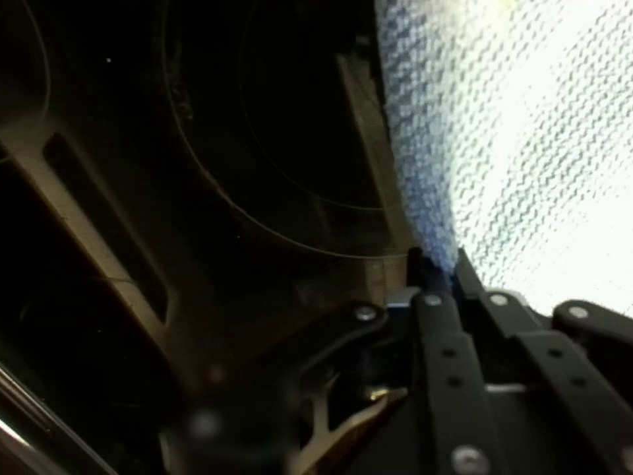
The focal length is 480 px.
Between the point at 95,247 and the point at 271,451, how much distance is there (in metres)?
0.477

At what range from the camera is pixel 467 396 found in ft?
0.272

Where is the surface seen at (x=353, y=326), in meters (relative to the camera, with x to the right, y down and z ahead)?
(0.009, 0.021, 0.115)

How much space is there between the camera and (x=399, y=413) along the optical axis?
0.294 ft

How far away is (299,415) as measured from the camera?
9.9cm

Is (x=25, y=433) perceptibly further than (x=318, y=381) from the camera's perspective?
Yes

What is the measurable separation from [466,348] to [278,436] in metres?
0.042

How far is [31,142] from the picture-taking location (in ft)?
1.536

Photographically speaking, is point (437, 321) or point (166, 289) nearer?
point (437, 321)

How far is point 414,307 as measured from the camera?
0.126 m

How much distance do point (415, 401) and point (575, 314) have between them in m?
0.054

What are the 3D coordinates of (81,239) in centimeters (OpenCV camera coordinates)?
(-23.1, 0.2, 49.8)

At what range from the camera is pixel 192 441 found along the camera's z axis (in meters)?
0.083

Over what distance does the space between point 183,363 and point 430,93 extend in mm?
560

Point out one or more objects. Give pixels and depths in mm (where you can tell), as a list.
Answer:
- bare cooktop (299,172): 808 mm
- towel (562,146)

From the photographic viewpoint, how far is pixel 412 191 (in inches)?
6.07

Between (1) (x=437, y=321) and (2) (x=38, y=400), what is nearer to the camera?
(1) (x=437, y=321)

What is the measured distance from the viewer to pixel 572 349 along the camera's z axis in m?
0.096
